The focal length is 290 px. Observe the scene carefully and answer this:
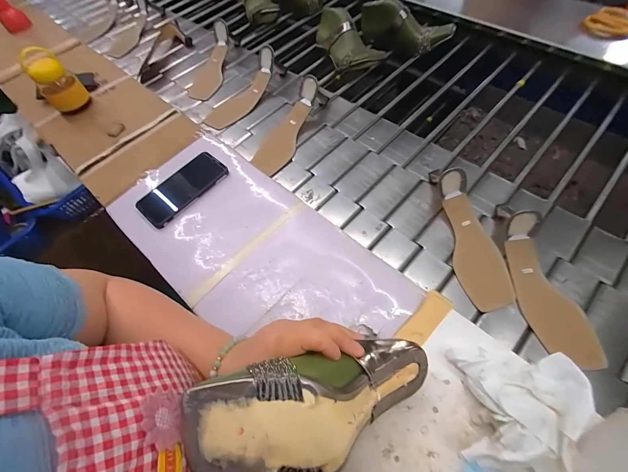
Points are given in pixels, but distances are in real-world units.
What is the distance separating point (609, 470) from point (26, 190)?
3.832 feet

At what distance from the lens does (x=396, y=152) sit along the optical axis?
1.996 feet

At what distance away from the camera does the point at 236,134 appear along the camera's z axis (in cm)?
67.3

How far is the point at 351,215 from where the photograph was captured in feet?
1.777

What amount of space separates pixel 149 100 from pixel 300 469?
77.3cm

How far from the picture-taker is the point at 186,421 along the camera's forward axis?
203 mm

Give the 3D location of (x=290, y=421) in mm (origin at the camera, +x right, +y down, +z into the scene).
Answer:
(-17, 131, 207)

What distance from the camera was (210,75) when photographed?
0.782 metres

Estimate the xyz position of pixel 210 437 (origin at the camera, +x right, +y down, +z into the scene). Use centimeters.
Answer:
(-7.2, 14.0, 20.3)

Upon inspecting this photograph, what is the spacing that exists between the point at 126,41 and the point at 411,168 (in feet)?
3.338

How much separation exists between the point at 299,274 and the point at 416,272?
0.633 ft

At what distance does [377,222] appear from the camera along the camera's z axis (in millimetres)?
528

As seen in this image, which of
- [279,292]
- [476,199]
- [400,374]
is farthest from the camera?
[476,199]

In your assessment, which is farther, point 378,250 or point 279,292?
point 378,250

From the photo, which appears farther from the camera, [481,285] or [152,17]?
[152,17]

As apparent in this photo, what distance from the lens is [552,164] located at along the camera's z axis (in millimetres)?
789

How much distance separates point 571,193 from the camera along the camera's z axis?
0.737 m

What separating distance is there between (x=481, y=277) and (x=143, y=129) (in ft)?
2.318

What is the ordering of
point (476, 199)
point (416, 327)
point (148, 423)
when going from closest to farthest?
point (148, 423)
point (416, 327)
point (476, 199)

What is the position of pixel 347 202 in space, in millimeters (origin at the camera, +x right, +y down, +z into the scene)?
(63, -63, 557)

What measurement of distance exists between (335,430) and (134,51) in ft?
3.632

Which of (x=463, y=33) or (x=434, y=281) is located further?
(x=463, y=33)

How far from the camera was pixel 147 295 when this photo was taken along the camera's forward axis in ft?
1.114
